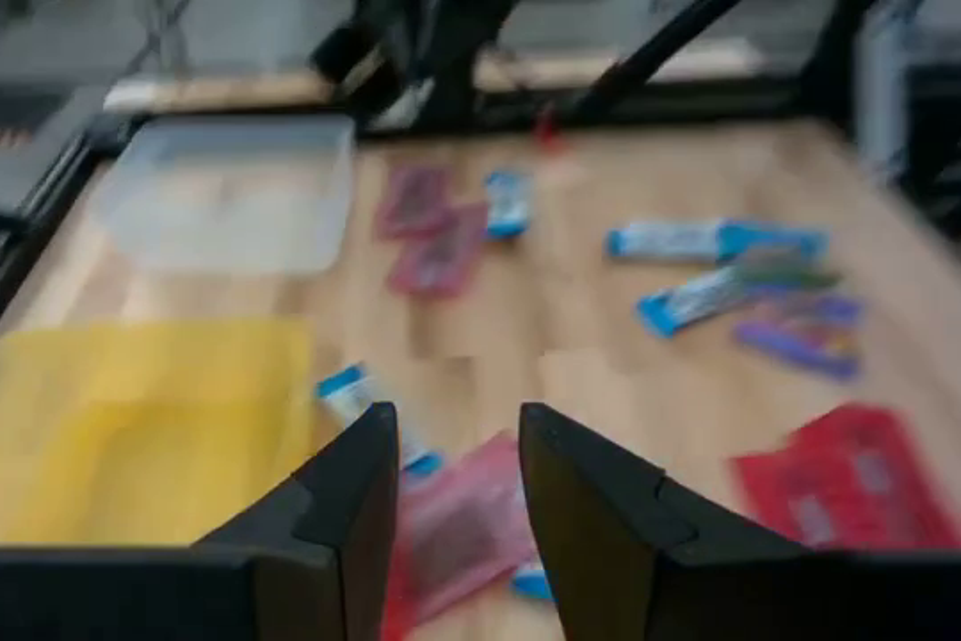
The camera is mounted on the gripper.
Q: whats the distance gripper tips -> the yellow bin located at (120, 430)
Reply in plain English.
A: The yellow bin located at (120, 430) is located 32cm from the end effector's fingertips.
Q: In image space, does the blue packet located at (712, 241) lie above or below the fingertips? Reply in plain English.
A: The blue packet located at (712, 241) appears above the fingertips in the shot.
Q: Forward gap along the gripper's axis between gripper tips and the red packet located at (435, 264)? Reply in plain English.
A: The forward offset of the red packet located at (435, 264) from the gripper's fingertips along the gripper's pointing direction is 34cm.
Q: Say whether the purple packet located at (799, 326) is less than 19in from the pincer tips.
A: yes
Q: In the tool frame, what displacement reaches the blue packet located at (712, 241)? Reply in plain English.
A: The TCP reaches the blue packet located at (712, 241) after a tool-frame translation of 22cm to the right, 3cm down and 33cm forward.
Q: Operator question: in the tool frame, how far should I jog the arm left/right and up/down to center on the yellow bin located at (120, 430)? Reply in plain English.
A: The sideways and vertical offset from the gripper's axis to the yellow bin located at (120, 430) is 19cm to the left and 13cm down.
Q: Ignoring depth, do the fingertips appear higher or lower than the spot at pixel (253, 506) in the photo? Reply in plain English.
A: The fingertips are higher in the photo.
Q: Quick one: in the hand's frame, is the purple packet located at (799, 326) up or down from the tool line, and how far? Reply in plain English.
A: The TCP, moving up or down in the gripper's frame to center on the purple packet located at (799, 326), needs to go 7cm down.
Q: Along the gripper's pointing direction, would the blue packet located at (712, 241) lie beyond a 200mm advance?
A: yes
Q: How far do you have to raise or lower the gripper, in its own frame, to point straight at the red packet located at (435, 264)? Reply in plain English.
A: The TCP, moving up or down in the end effector's frame to center on the red packet located at (435, 264), needs to go 5cm down.
